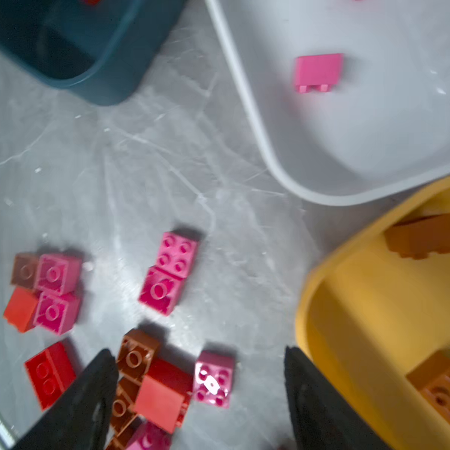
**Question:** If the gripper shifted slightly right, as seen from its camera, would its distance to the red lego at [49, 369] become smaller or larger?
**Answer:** Larger.

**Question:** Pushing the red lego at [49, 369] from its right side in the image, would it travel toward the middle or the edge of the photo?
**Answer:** The edge.

